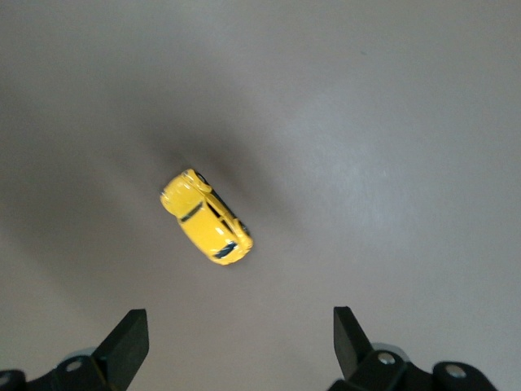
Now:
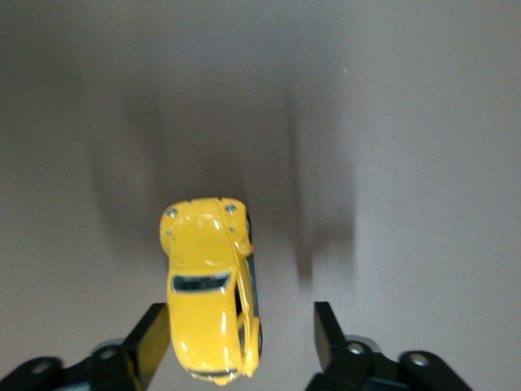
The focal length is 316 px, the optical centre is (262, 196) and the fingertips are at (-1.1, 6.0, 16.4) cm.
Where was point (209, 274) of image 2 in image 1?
[193, 207]
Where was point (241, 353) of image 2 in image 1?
[232, 233]
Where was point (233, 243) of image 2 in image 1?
[195, 187]
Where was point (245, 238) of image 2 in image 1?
[200, 182]
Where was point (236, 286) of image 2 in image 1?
[208, 204]
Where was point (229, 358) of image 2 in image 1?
[226, 237]
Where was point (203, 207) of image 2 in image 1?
[175, 182]
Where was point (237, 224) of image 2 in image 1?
[193, 178]
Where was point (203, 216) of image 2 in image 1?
[177, 186]
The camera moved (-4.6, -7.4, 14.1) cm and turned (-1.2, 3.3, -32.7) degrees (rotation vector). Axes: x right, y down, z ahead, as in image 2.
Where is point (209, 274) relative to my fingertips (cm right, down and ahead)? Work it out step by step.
Match in image 1: (193, 207)
Lens distortion: small
Corrected for the turn = (193, 207) rotated by (1.2, -3.3, 32.7) degrees = (182, 156)
Disparity in y = 156 - 274 = -118 px
Pixels from centre = 156 - 196 = -40 px
Depth = (focal length × move down - pixels from centre × move ahead) / disparity = (316 × (-7.4) - (-40) × 14.1) / (-118) = (-2338.4 - (-564)) / (-118) = -1774.4 / (-118) = 15.0 cm
Right of the camera = (x - centre x) × depth / focal length = (209 - 262) × 15.0 / 316 = -2.5 cm
Down from the camera = (y - centre y) × depth / focal length = (274 - 196) × 15.0 / 316 = 3.7 cm
From the fingertips = (right, down, depth) - fingertips = (-2.5, 3.7, 15.0) - (-1.1, 6.0, 16.4) = (-1.4, -2.3, -1.4) cm
Between the fingers? no
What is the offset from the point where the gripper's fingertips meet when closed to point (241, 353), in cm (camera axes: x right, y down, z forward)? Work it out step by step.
Match in image 1: (232, 233)
Lens distortion: small
Corrected for the turn = (232, 233) rotated by (1.2, -3.3, 32.7) degrees = (201, 200)
Disparity in y = 200 - 353 = -153 px
Pixels from centre = 200 - 196 = 4 px
Depth = (focal length × move down - pixels from centre × move ahead) / disparity = (316 × (-7.4) - 4 × 14.1) / (-153) = (-2338.4 - 56.4) / (-153) = -2394.8 / (-153) = 15.7 cm
Right of the camera = (x - centre x) × depth / focal length = (241 - 262) × 15.7 / 316 = -1.0 cm
Down from the camera = (y - centre y) × depth / focal length = (353 - 196) × 15.7 / 316 = 7.8 cm
From the fingertips = (right, down, depth) - fingertips = (-1.0, 7.8, 15.7) - (-1.1, 6.0, 16.4) = (0.1, 1.8, -0.7) cm
Between the fingers? no
